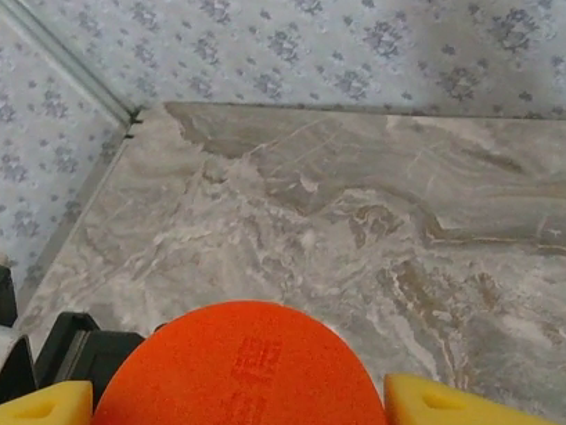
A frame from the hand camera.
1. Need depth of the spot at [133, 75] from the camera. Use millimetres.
785 mm
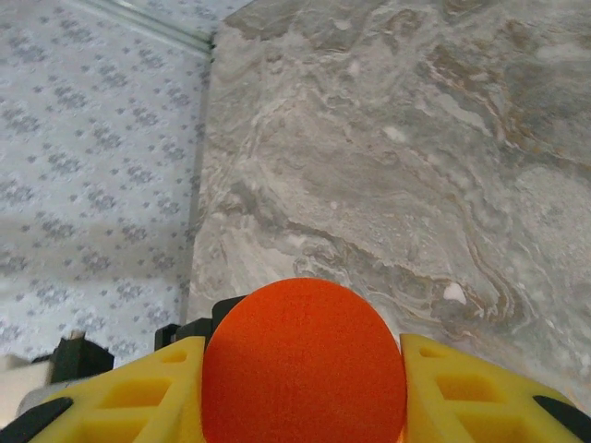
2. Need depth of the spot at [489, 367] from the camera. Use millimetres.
71 mm
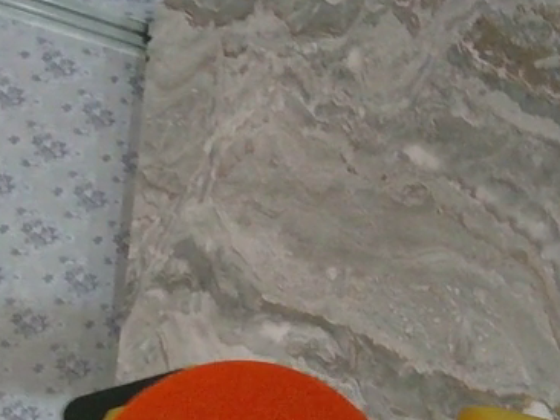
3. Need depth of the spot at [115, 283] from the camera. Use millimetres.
817 mm
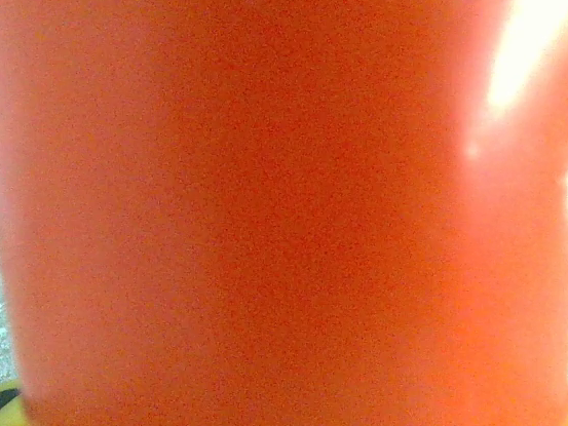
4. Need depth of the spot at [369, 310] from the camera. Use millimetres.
50 mm
